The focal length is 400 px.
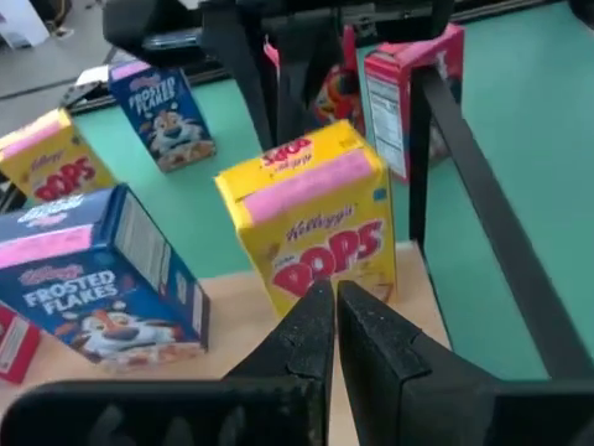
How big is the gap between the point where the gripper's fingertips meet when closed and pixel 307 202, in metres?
0.063

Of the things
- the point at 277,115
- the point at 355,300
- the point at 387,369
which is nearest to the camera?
the point at 387,369

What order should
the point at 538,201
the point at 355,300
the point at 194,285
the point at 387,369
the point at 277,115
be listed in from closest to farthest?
the point at 387,369 < the point at 355,300 < the point at 277,115 < the point at 194,285 < the point at 538,201

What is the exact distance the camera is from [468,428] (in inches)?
1.55

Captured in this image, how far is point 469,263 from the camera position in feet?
1.017

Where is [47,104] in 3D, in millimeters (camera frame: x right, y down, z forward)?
(-1645, -780, 2634)

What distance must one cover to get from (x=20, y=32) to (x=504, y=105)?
4.135 meters

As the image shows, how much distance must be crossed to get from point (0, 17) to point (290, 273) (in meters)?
4.232

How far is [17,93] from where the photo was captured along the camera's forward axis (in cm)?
284.3

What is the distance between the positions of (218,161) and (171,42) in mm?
239

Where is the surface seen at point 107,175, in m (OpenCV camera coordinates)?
(-0.192, -0.048, 0.404)

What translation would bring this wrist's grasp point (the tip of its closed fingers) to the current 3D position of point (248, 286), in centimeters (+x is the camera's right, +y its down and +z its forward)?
(-4.6, 2.7, 18.4)

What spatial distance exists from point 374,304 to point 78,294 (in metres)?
0.177

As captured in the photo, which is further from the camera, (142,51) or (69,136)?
(69,136)

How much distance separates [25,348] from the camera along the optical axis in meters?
0.288

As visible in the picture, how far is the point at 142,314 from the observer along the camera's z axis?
0.225 metres

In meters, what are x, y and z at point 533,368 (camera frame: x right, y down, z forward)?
(0.151, 0.093, 0.252)

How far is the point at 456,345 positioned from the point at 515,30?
428 mm

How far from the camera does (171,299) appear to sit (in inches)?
8.96

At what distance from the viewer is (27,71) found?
10.065 feet

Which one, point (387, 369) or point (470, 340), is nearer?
point (387, 369)

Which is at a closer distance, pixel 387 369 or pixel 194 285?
pixel 387 369

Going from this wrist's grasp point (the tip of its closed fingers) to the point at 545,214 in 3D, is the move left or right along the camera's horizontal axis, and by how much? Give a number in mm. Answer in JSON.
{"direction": "right", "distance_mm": 191}

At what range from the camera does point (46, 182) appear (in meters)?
0.373

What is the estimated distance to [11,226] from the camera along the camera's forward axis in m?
0.194

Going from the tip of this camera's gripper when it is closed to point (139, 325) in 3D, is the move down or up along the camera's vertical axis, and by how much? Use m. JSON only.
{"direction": "down", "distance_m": 0.039}

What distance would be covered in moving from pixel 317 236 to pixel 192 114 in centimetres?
31.8
